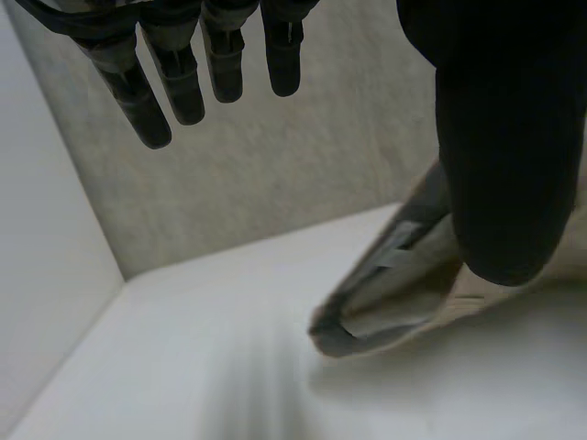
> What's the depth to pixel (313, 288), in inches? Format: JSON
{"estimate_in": 22.1}
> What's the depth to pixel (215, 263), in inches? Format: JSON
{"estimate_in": 27.2}
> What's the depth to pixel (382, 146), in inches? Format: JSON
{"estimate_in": 28.4}
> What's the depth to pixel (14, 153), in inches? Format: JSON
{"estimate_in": 20.4}
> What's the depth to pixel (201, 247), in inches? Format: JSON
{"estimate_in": 29.2}
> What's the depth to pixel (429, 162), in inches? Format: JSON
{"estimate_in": 29.4}
